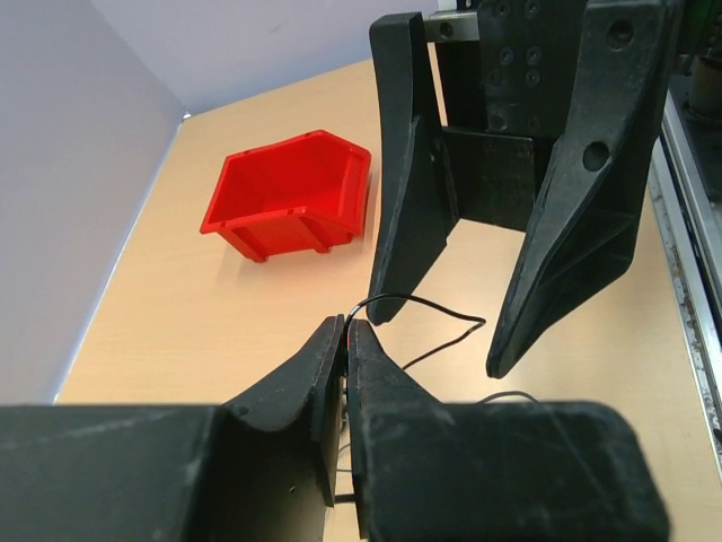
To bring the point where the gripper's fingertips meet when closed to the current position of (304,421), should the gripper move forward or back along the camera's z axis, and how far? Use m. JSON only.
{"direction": "back", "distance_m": 0.085}

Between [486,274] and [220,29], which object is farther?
[220,29]

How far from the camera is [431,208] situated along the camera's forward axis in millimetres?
195

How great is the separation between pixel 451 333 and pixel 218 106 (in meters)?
0.681

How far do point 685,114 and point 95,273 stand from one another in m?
0.756

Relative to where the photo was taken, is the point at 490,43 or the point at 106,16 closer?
the point at 490,43

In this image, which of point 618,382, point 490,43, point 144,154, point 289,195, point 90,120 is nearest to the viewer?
point 490,43

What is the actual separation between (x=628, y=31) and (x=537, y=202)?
5.2cm

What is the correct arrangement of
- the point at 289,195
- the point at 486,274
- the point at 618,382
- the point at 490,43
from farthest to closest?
1. the point at 289,195
2. the point at 486,274
3. the point at 618,382
4. the point at 490,43

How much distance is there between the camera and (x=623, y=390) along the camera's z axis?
0.324 meters

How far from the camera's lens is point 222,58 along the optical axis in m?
0.747

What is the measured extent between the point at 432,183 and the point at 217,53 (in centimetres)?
70.1

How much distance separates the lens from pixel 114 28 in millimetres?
719

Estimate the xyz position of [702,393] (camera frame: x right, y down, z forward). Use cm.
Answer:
(23.7, 8.1, 30.6)

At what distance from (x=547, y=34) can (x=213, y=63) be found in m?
0.750

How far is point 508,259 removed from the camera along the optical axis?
1.369ft

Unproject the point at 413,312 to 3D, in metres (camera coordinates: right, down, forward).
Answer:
(0.048, 0.034, 0.429)

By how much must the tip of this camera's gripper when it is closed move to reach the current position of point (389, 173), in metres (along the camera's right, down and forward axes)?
(0.016, -0.059, 0.032)

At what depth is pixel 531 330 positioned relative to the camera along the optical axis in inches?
6.20

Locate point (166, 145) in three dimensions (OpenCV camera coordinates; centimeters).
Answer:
(-36.2, -24.1, 80.2)

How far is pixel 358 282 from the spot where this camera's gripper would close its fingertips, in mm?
325

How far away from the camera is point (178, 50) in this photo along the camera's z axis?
0.741m

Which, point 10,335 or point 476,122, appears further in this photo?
point 10,335

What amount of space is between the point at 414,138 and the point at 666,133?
14.68 inches

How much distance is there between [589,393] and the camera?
0.332 meters

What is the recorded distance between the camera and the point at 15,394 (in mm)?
546

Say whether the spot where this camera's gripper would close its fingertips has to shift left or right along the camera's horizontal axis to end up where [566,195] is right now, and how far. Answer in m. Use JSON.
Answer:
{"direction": "right", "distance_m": 0.069}
